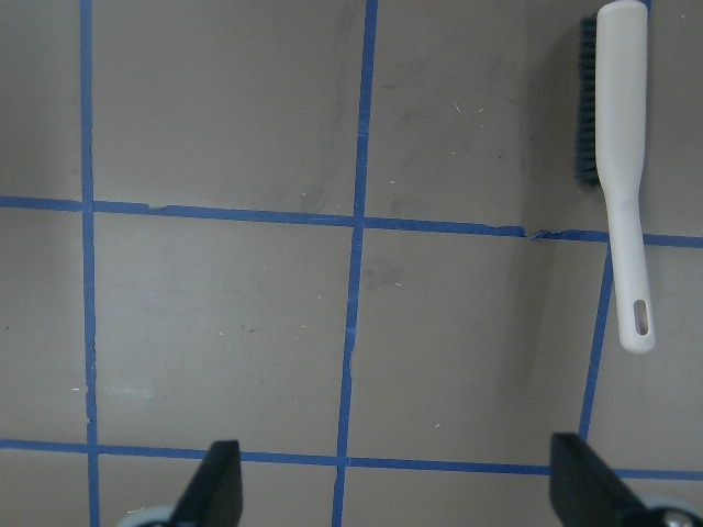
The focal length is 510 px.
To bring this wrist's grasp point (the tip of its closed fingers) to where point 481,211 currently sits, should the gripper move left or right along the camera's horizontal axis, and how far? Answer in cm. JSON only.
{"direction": "right", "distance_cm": 10.4}

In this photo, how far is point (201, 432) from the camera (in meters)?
0.497

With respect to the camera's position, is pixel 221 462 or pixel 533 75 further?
pixel 533 75

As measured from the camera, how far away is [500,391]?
49.3cm

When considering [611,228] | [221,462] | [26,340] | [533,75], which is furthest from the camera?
[26,340]

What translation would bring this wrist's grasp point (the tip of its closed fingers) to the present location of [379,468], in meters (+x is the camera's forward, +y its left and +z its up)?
(0.347, -0.014, -0.145)

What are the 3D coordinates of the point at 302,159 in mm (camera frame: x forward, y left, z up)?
(451, 44, 93)

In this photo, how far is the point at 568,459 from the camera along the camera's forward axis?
0.437ft

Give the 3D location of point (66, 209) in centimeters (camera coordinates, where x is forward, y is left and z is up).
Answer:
(45.6, 25.7, 5.0)

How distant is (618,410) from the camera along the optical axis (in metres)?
0.498

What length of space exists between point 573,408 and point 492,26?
0.363 meters

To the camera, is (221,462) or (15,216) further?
(15,216)

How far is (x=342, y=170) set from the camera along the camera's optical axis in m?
0.453

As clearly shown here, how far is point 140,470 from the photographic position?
1.654 feet

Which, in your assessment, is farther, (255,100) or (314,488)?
(314,488)

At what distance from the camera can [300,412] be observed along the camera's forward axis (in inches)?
19.46

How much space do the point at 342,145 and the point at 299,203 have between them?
0.064 meters

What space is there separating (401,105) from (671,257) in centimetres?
28.6

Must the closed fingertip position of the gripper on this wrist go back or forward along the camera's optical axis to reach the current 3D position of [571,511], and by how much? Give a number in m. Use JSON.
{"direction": "back", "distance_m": 0.030}

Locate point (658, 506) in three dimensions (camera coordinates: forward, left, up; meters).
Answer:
(0.519, -0.313, -0.248)

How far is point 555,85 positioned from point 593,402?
0.989 ft

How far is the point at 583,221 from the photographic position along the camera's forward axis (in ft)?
1.523

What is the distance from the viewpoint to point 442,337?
0.482 meters

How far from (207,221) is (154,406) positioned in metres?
0.189

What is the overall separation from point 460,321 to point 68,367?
374 mm

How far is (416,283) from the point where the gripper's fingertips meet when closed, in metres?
0.318

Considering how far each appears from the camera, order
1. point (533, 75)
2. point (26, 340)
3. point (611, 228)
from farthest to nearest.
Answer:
point (26, 340)
point (533, 75)
point (611, 228)
